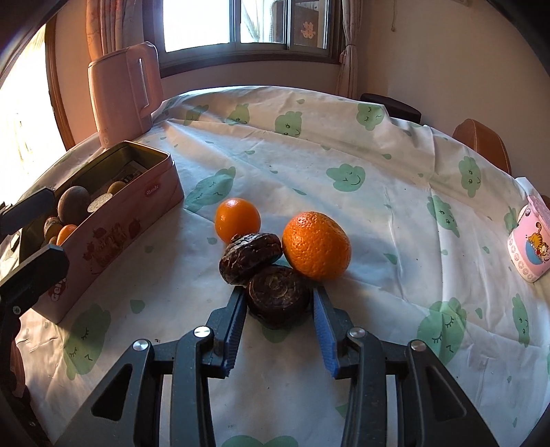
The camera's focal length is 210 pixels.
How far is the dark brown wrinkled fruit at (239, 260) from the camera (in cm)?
12.2
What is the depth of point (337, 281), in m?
0.137
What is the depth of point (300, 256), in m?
0.118
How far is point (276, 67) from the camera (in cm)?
120.7
